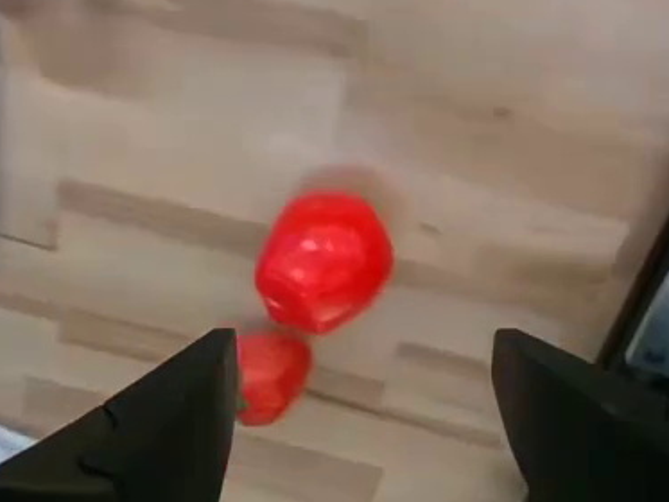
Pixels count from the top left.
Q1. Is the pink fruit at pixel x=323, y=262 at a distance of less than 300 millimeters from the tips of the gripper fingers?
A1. Yes.

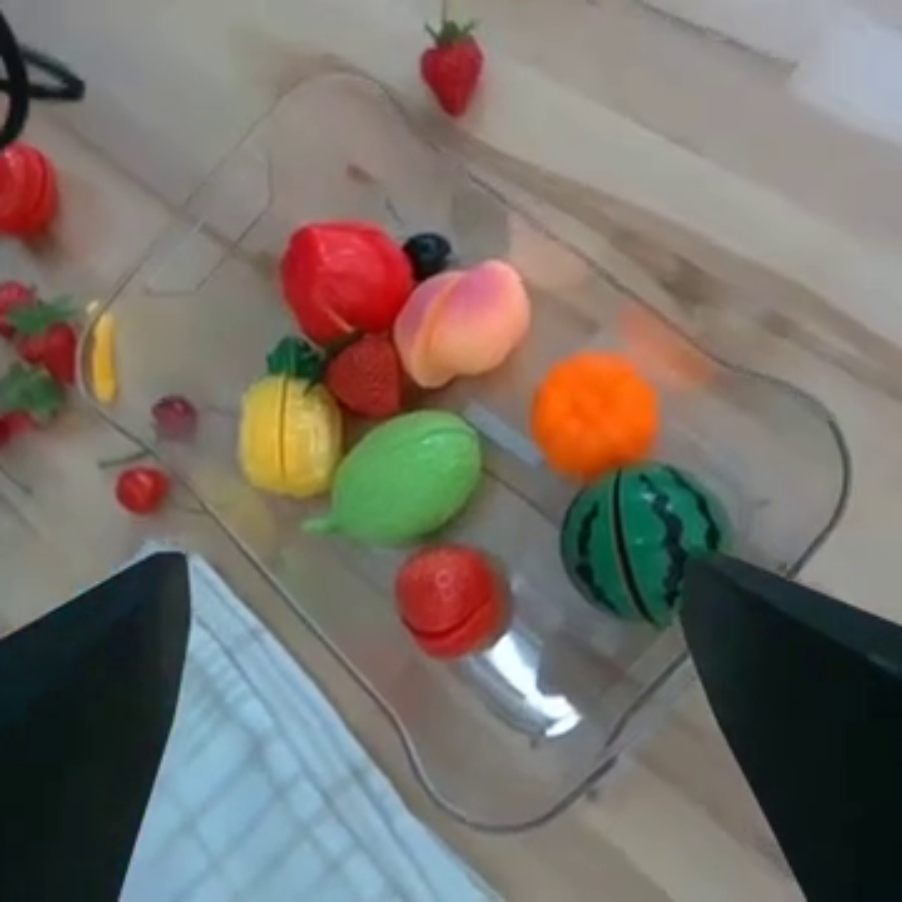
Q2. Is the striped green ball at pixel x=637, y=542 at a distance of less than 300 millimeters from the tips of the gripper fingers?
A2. Yes.

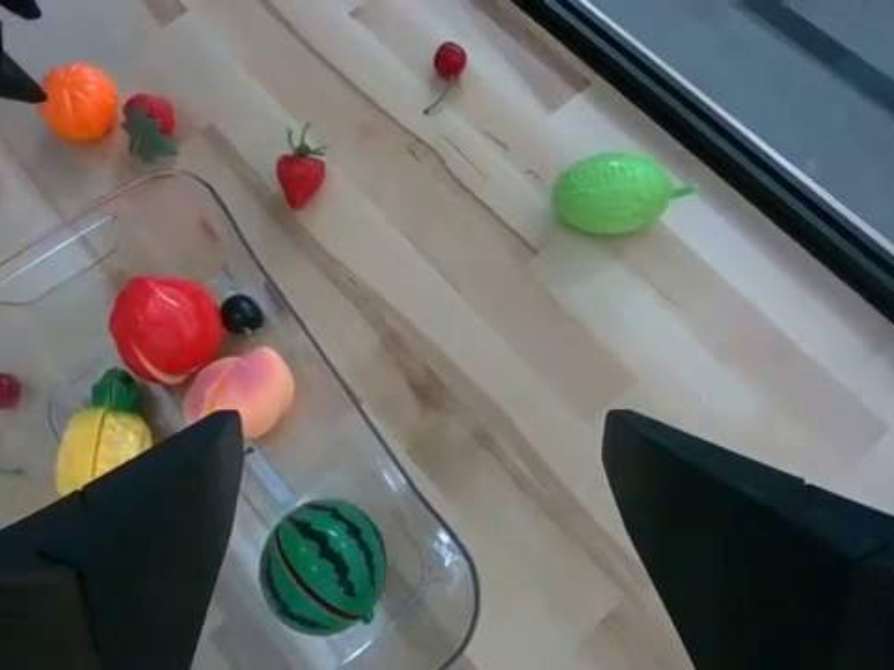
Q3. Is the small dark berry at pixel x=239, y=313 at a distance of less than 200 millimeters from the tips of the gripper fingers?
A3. No.

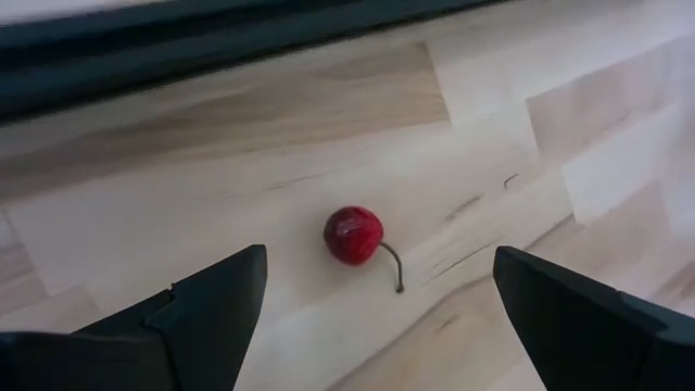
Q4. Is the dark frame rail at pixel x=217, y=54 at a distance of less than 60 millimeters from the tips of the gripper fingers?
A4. No.

